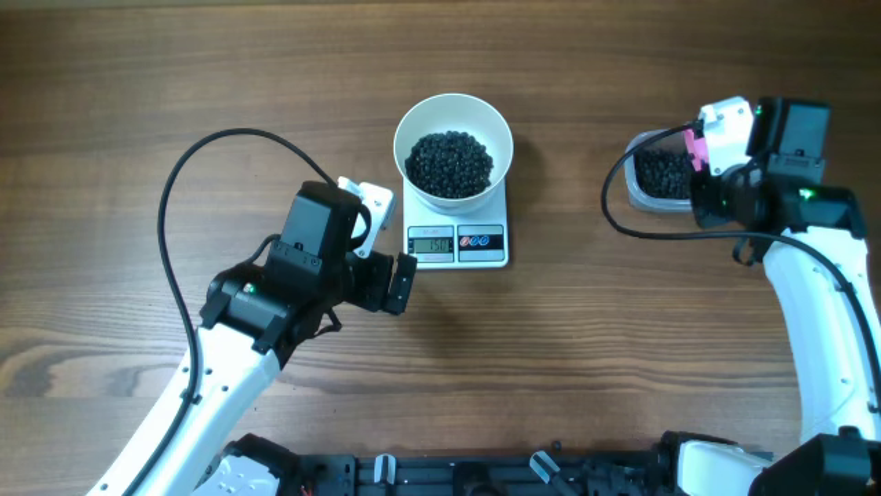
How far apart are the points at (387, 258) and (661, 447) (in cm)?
37.7
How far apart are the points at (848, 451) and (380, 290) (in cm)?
42.9
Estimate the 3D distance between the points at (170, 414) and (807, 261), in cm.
49.5
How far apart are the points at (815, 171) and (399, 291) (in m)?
0.417
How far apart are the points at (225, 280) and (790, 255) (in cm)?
45.7
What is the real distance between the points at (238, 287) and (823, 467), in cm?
43.3
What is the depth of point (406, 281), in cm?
67.9
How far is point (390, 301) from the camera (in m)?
0.689
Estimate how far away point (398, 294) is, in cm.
68.5
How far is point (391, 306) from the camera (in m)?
0.689
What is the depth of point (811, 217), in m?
0.513
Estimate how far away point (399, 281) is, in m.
0.682
